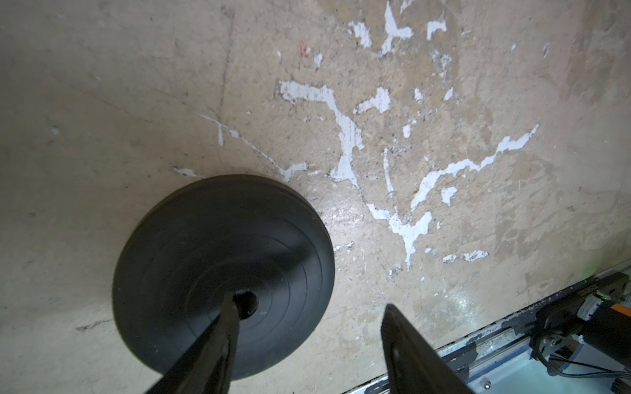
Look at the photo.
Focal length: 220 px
- Camera-to-spot at pixel column 460, row 362 range?
- 24.1 cm
- what is distance of the spot at pixel column 161, row 234 to the camera
- 9.5 cm
- Estimate how far from the lens the spot at pixel column 330, row 256 is.
- 12.9 cm
- Give the depth of the spot at pixel column 253, row 353 relative to the camera.
- 12.1 cm
- What is the depth value of the spot at pixel column 89, row 271?
- 10.4 cm
